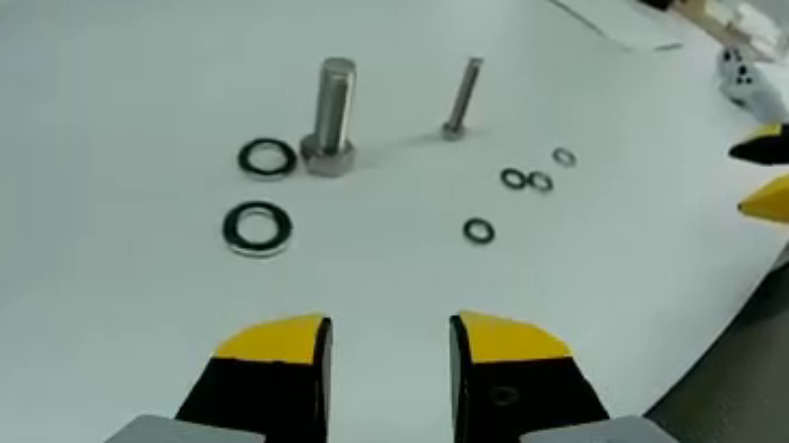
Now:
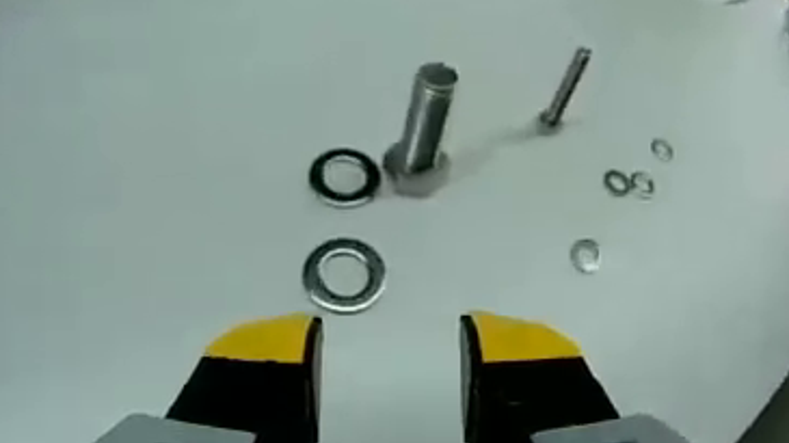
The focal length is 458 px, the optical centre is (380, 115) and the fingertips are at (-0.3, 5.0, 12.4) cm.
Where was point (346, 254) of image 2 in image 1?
[260, 213]
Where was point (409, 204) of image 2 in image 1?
[320, 182]
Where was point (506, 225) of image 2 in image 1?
[405, 204]
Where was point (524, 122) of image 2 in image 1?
[430, 129]
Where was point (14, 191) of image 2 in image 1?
out of view
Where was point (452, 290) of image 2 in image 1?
[352, 248]
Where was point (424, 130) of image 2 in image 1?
[330, 114]
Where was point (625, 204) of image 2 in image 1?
[522, 195]
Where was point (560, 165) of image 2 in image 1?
[460, 163]
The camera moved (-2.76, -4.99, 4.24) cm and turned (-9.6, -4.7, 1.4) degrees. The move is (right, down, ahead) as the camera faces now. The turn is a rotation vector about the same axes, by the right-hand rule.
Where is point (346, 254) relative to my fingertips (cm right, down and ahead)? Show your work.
Match in image 1: (260, 213)
Lens distortion: small
Corrected for the turn = (260, 213) rotated by (9.6, 4.7, -1.4) degrees = (303, 136)
Parallax in y = 136 - 254 = -118 px
Pixels from centre = 136 - 115 = 21 px
Depth = (focal length * move down - pixels from centre * move ahead) / parallax = (458 * (-4.99) - 21 * 4.24) / (-118) = (-2285.42 - 89.04) / (-118) = -2374.46 / (-118) = 20.1 cm
Right of the camera: about -1.6 cm
Down from the camera: about 6.4 cm
Offset = (right, down, depth) - fingertips = (-1.6, 6.4, 20.1) - (-0.3, 5.0, 12.4) = (-1.3, 1.4, 7.7) cm
Between the fingers? no
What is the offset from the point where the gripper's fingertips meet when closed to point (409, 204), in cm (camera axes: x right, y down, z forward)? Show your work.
Match in image 1: (320, 182)
Lens distortion: small
Corrected for the turn = (320, 182) rotated by (9.6, 4.7, -1.4) degrees = (359, 106)
Parallax in y = 106 - 204 = -98 px
Pixels from centre = 106 - 115 = -9 px
Depth = (focal length * move down - pixels from centre * move ahead) / parallax = (458 * (-4.99) - (-9) * 4.24) / (-98) = (-2285.42 - (-38.16)) / (-98) = -2247.26 / (-98) = 22.9 cm
Right of the camera = (x - centre x) * depth / focal length = (409 - 380) * 22.9 / 458 = 1.4 cm
Down from the camera = (y - centre y) * depth / focal length = (204 - 115) * 22.9 / 458 = 4.5 cm
Offset = (right, down, depth) - fingertips = (1.4, 4.5, 22.9) - (-0.3, 5.0, 12.4) = (1.7, -0.5, 10.5) cm
Between the fingers? no
